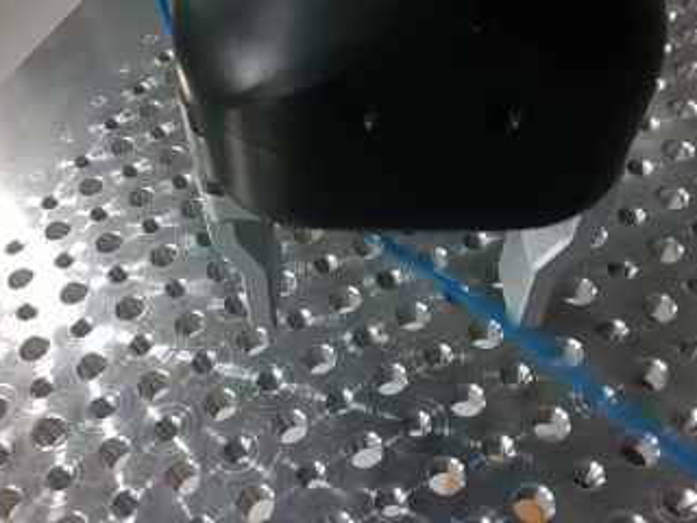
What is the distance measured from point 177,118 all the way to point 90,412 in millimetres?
116

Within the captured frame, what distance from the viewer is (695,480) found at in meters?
0.147

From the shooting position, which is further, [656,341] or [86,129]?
[86,129]

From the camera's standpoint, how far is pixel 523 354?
0.170 m

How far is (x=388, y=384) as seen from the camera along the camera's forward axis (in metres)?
0.170

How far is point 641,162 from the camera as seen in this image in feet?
0.673

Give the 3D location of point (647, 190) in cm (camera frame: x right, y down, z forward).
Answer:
(8.9, -2.1, 19.8)

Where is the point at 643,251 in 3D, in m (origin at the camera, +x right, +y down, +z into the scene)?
(0.082, -0.003, 0.185)

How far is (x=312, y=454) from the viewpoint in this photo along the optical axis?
16.1 cm

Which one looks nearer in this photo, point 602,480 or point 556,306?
point 602,480

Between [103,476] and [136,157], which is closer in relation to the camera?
[103,476]

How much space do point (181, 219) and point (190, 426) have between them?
73 mm

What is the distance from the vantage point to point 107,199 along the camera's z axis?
224 mm

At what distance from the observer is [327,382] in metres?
0.172

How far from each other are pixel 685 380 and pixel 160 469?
5.15 inches

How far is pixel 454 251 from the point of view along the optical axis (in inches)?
7.60

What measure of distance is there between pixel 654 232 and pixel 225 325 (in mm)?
124

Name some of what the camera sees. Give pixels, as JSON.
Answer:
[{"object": "blue cable", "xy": [530, 349]}]
